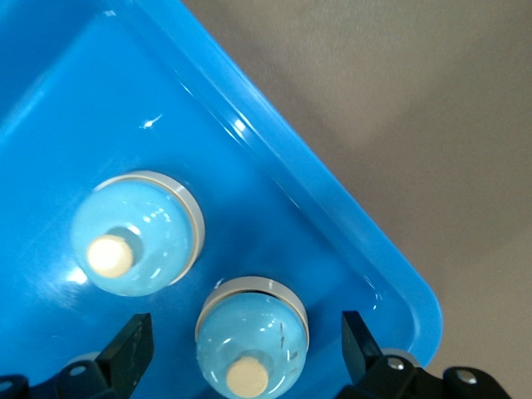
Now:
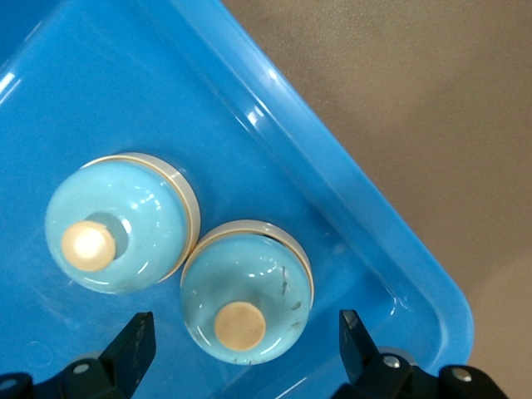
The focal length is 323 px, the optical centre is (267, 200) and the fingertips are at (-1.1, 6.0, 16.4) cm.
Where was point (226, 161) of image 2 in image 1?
[224, 174]
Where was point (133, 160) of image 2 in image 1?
[144, 178]
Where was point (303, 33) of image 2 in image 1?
[291, 61]
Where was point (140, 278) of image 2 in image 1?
[153, 282]
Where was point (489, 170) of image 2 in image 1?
[459, 180]
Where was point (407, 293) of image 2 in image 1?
[387, 291]
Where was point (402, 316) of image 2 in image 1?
[383, 309]
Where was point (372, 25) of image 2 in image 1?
[352, 53]
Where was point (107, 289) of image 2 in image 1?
[123, 292]
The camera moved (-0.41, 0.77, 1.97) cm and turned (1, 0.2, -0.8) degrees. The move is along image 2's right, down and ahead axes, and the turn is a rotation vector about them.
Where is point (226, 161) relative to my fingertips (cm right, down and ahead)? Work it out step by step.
Match in image 1: (224, 174)
Lens distortion: small
With the camera's turn undone = (224, 174) rotated by (-1, -0.2, 0.8) degrees = (223, 179)
Parallax in y = 179 - 161 = 18 px
Pixels from centre = 179 - 200 = -21 px
Depth = (focal length * move down - pixels from centre * move ahead) / parallax = (323 * 0.77 - (-21) * 1.97) / 18 = (248.71 - (-41.37)) / 18 = 290.08 / 18 = 16.1 cm
Right of the camera = (x - centre x) * depth / focal length = (226 - 267) * 16.1 / 323 = -2.0 cm
Down from the camera = (y - centre y) * depth / focal length = (161 - 200) * 16.1 / 323 = -1.9 cm
From the fingertips = (right, down, depth) - fingertips = (-2.0, -1.9, 16.1) - (-1.1, 6.0, 16.4) = (-0.9, -7.9, -0.3) cm
If I closed now, would that point be between the fingertips? no
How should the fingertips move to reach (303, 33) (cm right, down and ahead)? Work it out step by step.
Match in image 1: (291, 61)
Lens distortion: small
With the camera's turn undone = (291, 61) rotated by (-1, -0.2, 0.8) degrees = (292, 68)
Parallax in y = 68 - 33 = 35 px
Pixels from centre = 68 - 200 = -132 px
Depth = (focal length * move down - pixels from centre * move ahead) / parallax = (323 * 0.77 - (-132) * 1.97) / 35 = (248.71 - (-260.04)) / 35 = 508.75 / 35 = 14.5 cm
Right of the camera = (x - centre x) * depth / focal length = (303 - 267) * 14.5 / 323 = 1.6 cm
Down from the camera = (y - centre y) * depth / focal length = (33 - 200) * 14.5 / 323 = -7.5 cm
From the fingertips = (right, down, depth) - fingertips = (1.6, -7.5, 14.5) - (-1.1, 6.0, 16.4) = (2.7, -13.5, -1.9) cm
If I closed now, would that point be between the fingertips? no
